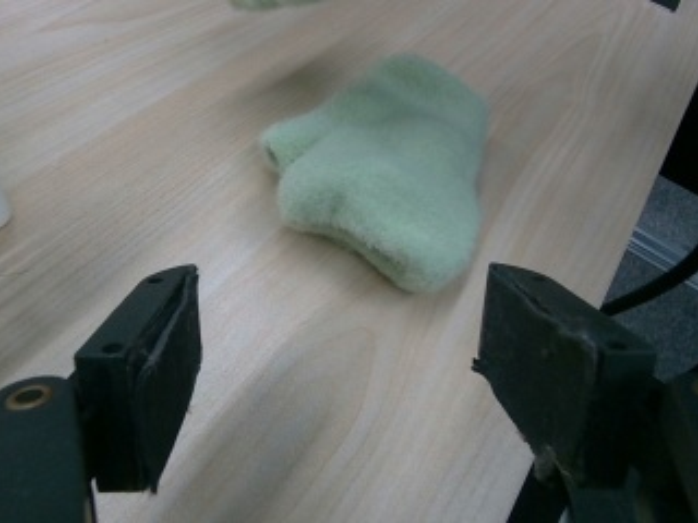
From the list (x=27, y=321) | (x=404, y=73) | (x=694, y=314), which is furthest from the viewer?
(x=694, y=314)

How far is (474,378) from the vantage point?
0.518 ft

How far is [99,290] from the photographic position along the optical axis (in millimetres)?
143

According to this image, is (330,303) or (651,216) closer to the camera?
(330,303)

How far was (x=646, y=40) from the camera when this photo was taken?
0.31m

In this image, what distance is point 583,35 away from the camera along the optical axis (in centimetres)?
30.0

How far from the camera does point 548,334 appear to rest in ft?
0.26

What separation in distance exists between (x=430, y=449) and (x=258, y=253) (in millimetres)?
83

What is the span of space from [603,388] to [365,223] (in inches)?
4.01

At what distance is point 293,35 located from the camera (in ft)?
0.78

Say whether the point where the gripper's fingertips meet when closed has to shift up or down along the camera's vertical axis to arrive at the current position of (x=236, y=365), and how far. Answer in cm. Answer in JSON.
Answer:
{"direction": "down", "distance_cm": 2.4}

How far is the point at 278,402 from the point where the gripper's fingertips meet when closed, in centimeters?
4.6

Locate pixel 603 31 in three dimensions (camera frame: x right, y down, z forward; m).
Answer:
(0.157, -0.143, 0.308)

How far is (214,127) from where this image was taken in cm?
19.2

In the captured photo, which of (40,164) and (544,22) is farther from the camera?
(544,22)

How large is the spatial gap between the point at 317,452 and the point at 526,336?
7.5cm

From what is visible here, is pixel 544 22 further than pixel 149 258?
Yes

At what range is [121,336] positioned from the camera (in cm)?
6.4

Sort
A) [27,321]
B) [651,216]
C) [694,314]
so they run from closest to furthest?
1. [27,321]
2. [694,314]
3. [651,216]

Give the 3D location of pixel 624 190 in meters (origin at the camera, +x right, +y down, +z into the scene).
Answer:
(0.126, -0.033, 0.229)

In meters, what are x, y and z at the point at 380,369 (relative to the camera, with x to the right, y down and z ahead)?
(0.010, 0.034, 0.152)

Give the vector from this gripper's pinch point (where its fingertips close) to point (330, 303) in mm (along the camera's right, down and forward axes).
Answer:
(-6, 7, 46)

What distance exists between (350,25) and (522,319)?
0.720ft

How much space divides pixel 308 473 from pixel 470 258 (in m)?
0.10

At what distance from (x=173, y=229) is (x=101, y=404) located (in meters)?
0.11

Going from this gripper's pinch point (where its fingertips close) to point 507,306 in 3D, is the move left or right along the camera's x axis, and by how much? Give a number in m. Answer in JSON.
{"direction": "right", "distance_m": 0.030}

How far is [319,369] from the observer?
0.15 meters
